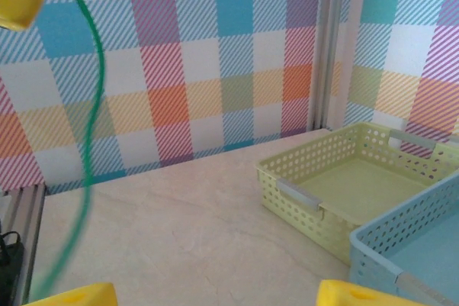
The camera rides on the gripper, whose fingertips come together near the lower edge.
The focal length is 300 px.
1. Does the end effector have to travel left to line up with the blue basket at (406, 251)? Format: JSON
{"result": false}
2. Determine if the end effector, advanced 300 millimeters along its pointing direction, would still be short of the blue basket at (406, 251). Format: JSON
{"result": false}
